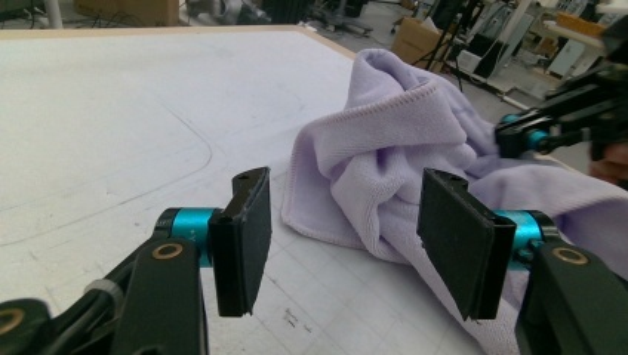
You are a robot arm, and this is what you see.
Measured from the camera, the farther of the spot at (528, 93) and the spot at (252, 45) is the spot at (528, 93).
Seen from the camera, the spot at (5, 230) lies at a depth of 15.1 cm.
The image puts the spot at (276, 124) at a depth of 29.3 cm.
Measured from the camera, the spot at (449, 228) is 8.3 cm away.
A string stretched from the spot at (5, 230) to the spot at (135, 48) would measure 24.7 cm.
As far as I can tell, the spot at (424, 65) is 267.7 cm from the camera.
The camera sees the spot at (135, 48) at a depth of 33.4 cm.
